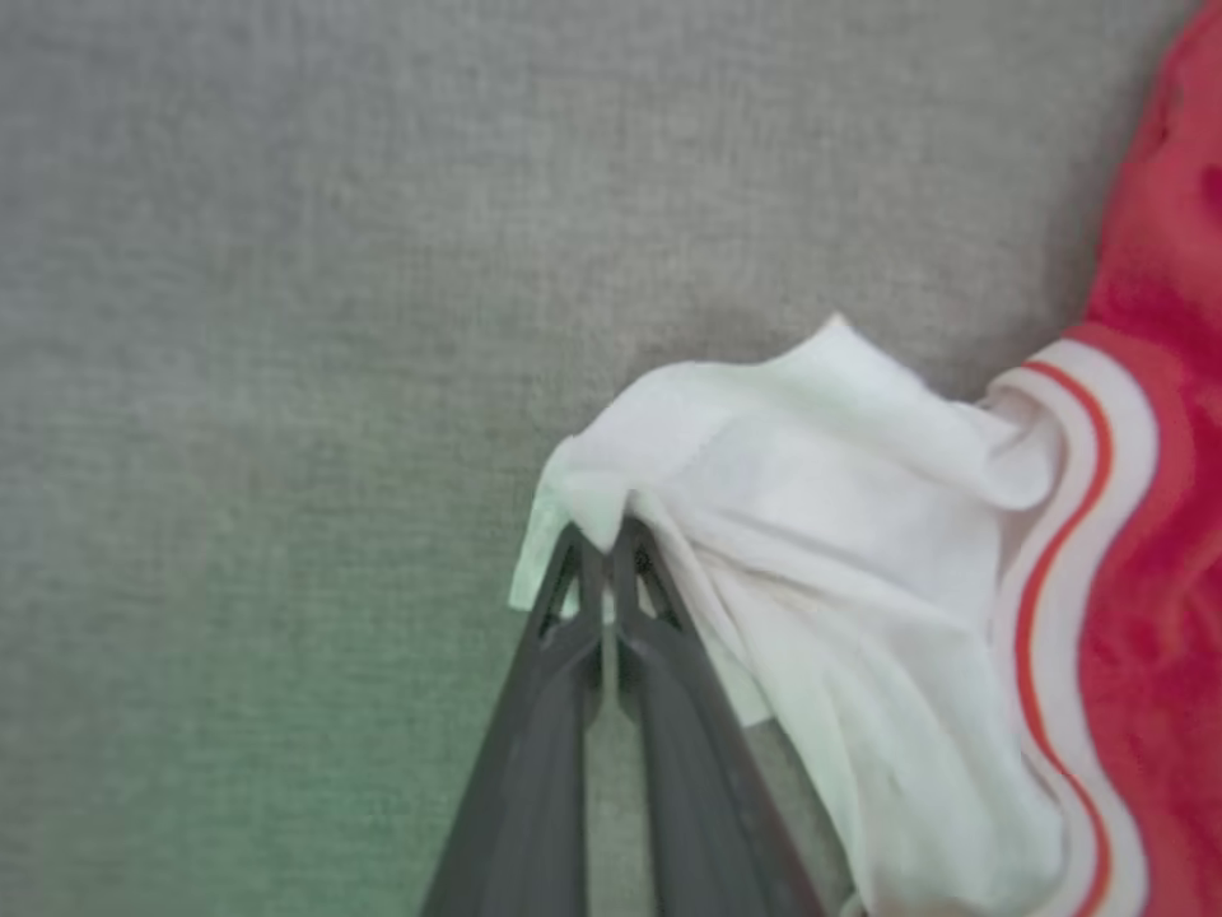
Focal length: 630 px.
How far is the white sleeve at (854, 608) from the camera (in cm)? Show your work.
Real size ≈ 7.7 cm
Opposite edges: (758, 723), (1028, 403)
Size in the image = √((1028 − 758)² + (723 − 403)²) = 419 px
Distance = focal length × real size ÷ size in the image = 630 × 7.7 ÷ 419 = 11.6 cm
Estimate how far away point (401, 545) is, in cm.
10.6
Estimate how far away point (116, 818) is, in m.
0.10
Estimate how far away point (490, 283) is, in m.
0.11
